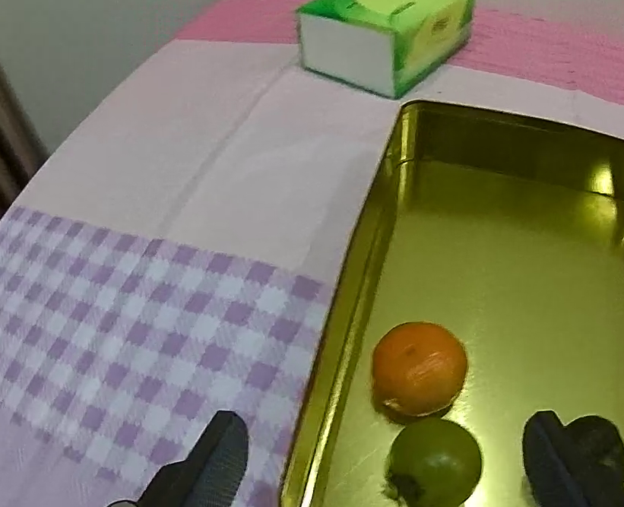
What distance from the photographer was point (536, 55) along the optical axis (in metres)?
0.377

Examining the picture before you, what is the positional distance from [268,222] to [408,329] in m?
0.118

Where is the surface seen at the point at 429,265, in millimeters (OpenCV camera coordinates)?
(61, 6, 241)

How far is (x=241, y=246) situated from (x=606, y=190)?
0.228 m

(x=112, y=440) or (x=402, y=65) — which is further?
(x=402, y=65)

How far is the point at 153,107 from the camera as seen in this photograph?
0.380 metres

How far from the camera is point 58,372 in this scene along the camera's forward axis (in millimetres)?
232

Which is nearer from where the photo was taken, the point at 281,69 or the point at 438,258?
the point at 438,258

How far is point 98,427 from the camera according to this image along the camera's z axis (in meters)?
0.210

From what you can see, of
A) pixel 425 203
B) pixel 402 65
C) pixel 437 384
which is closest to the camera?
pixel 437 384

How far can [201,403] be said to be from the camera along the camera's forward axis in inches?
8.26

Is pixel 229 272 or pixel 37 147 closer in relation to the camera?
pixel 229 272

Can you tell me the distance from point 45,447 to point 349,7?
350mm

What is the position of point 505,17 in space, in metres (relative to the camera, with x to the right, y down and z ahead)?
(0.195, -0.261, 0.428)

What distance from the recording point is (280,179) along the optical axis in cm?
29.7

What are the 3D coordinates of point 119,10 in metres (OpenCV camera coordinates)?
(-0.315, -0.384, 0.627)

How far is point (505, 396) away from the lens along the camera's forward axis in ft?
0.631

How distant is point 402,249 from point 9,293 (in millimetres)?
262

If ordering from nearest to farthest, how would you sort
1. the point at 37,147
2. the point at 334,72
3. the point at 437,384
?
1. the point at 437,384
2. the point at 334,72
3. the point at 37,147

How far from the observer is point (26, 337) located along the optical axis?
251mm

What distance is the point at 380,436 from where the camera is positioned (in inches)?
7.48

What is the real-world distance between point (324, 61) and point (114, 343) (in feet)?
0.866

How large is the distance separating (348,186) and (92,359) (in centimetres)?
18.1
